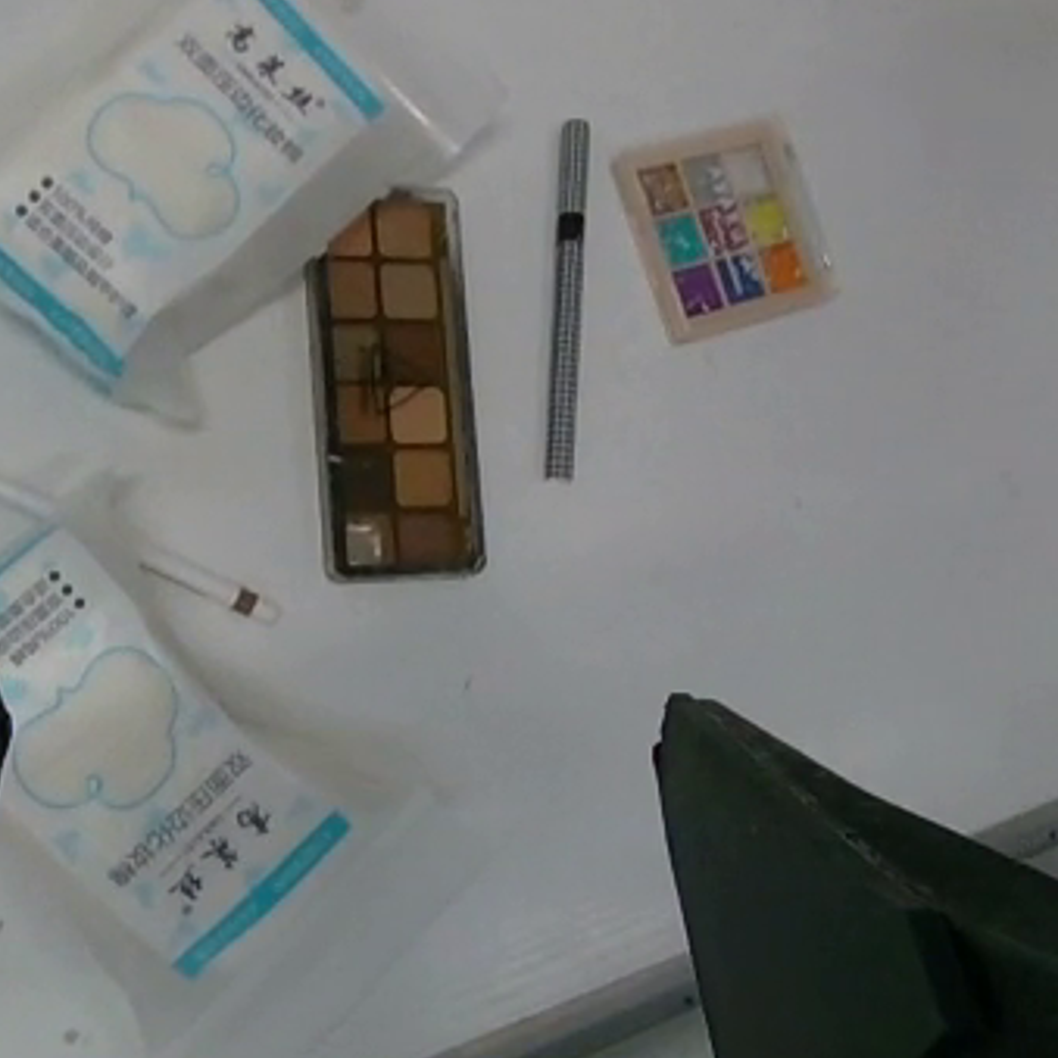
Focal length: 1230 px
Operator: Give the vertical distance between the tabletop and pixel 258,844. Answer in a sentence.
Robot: Its height is 4.3 centimetres.
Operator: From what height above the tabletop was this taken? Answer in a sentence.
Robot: The camera is at 37.5 centimetres.
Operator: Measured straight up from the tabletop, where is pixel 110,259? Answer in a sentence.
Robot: It's 3.7 centimetres up.
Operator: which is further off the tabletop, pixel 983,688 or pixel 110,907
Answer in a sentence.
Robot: It's pixel 110,907.
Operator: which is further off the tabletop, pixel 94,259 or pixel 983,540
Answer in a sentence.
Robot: It's pixel 94,259.
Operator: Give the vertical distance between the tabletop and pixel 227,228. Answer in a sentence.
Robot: Its height is 3.8 centimetres.
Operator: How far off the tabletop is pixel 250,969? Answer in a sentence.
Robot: Its height is 2.3 centimetres.
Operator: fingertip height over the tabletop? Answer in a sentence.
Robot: The drop is 22.9 centimetres.
